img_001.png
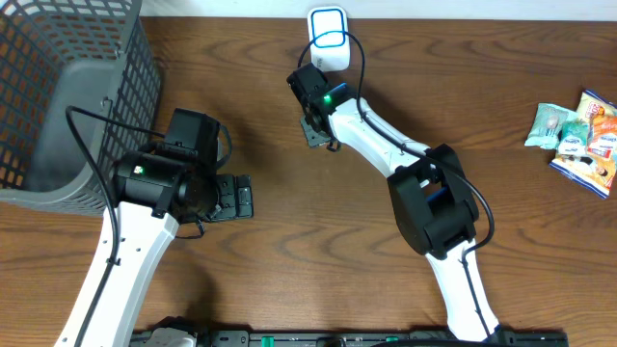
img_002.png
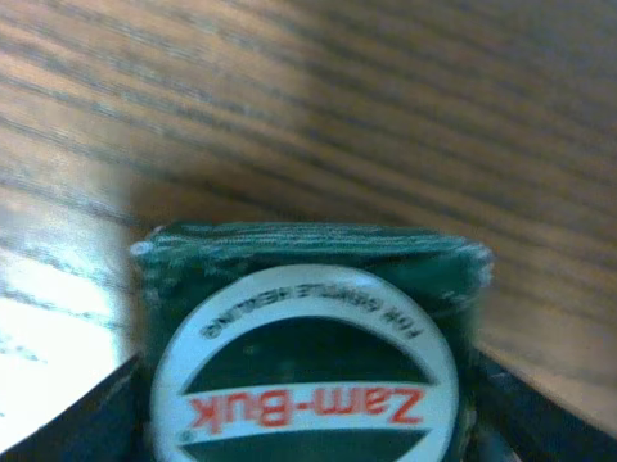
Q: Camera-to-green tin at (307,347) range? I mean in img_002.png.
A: 7.0 cm
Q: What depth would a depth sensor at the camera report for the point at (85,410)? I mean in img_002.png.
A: 6.7 cm
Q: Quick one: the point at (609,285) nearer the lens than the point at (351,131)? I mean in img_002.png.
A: no
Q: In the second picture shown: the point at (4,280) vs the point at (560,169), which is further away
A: the point at (560,169)
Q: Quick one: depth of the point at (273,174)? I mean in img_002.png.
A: 9.6 cm
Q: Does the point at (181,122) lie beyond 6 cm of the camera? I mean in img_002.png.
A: yes
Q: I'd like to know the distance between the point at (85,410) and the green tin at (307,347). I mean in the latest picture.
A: 3.8 cm
